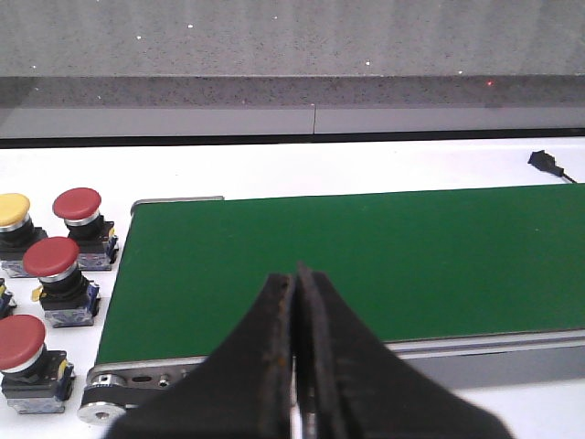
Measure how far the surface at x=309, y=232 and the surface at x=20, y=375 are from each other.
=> Around 22.0 cm.
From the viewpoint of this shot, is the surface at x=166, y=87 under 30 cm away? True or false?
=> false
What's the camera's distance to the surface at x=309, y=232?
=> Its depth is about 36.6 cm.
